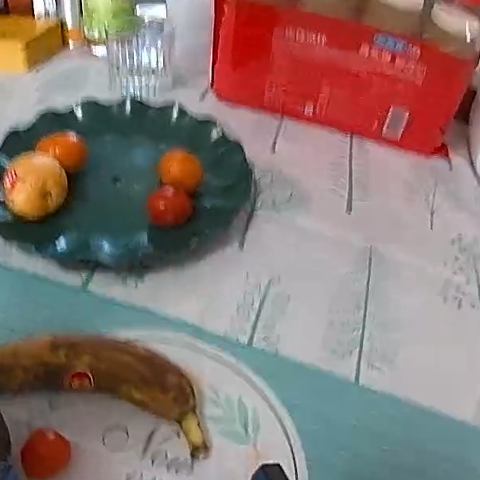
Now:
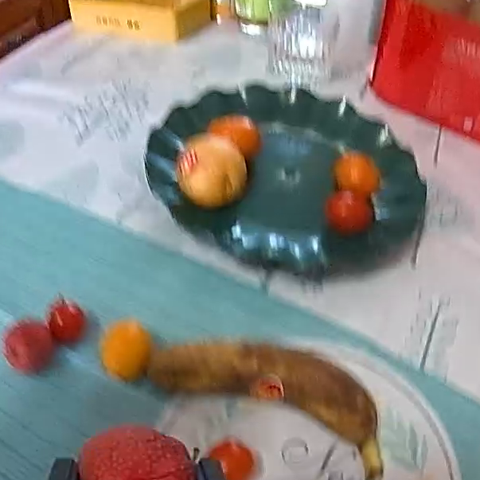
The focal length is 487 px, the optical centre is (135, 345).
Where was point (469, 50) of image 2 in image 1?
[299, 36]
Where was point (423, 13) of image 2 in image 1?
[251, 8]
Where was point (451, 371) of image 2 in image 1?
[284, 343]
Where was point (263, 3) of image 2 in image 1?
[108, 23]
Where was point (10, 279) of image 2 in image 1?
out of view
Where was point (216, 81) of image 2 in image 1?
[54, 103]
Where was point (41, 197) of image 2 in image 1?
out of view
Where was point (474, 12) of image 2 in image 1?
out of view
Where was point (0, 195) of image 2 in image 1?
out of view
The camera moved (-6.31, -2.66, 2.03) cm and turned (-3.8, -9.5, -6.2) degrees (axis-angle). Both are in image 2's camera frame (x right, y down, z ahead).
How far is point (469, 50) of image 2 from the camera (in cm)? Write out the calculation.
Same point in image 1: (299, 36)
Lens distortion: too large to triangulate
Estimated depth ~ 32.2 cm
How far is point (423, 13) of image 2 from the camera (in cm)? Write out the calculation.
Same point in image 1: (251, 8)
Lens distortion: too large to triangulate
Estimated depth ~ 31.9 cm
